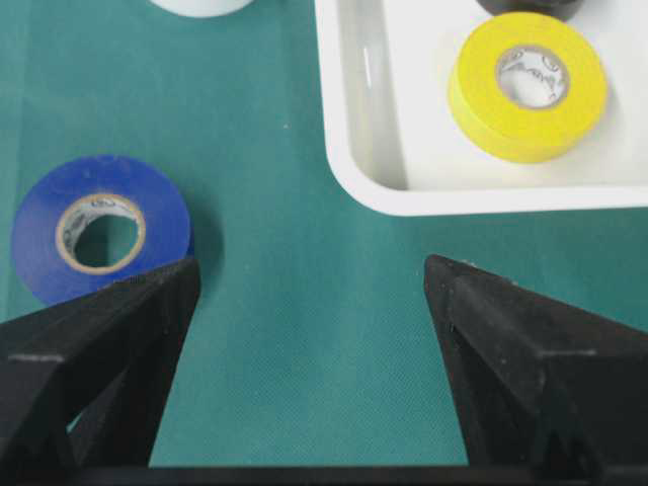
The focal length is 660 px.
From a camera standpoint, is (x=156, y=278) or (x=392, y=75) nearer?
(x=156, y=278)

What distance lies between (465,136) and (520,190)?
6.2 centimetres

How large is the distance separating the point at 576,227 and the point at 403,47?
0.418 feet

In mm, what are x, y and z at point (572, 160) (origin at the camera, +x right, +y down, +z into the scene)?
(126, -46, 328)

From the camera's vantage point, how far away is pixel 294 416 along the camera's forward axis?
276 millimetres

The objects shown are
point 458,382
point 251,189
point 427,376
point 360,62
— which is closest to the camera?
point 458,382

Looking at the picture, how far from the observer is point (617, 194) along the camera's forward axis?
278 mm

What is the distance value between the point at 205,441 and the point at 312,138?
0.15 m

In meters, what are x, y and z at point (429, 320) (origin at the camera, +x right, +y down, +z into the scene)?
(0.049, 0.031, 0.295)

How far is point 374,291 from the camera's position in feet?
0.98

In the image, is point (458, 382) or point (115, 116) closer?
point (458, 382)

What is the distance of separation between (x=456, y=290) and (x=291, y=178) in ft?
0.65

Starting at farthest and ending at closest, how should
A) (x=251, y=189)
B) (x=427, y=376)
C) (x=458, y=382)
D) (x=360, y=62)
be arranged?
1. (x=360, y=62)
2. (x=251, y=189)
3. (x=427, y=376)
4. (x=458, y=382)

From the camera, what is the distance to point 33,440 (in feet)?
0.27

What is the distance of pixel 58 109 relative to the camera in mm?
318

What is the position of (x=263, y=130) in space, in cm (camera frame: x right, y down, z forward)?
(-2.8, -6.0, 32.2)

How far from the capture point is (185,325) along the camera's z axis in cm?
14.6

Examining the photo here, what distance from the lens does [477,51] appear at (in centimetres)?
32.2

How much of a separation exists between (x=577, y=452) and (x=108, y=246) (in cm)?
25.2

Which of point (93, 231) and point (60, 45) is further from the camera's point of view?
point (60, 45)

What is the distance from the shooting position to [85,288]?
0.27 meters

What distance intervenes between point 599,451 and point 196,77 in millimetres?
292

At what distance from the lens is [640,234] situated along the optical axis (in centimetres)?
31.8
